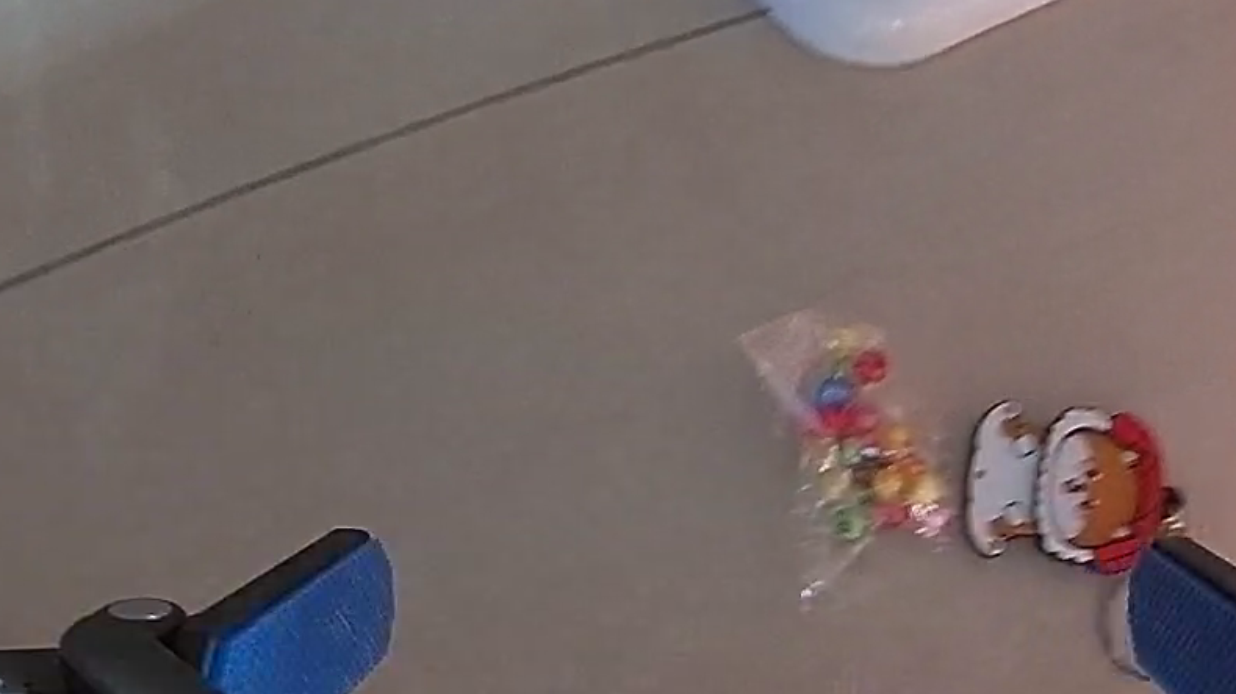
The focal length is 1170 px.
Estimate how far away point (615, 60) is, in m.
0.307
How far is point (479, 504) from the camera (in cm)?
26.2
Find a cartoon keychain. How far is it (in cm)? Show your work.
Location: (1085, 491)
Edge pixels: (1059, 558), (1078, 408)
Size in the image = √((1078 - 1059)² + (558 - 408)²) = 151 px
Physical size ≈ 3.5 cm
Depth = focal length × physical size / size in the image = 1170 × 3.5 / 151 = 27.1 cm
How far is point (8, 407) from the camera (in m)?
0.269
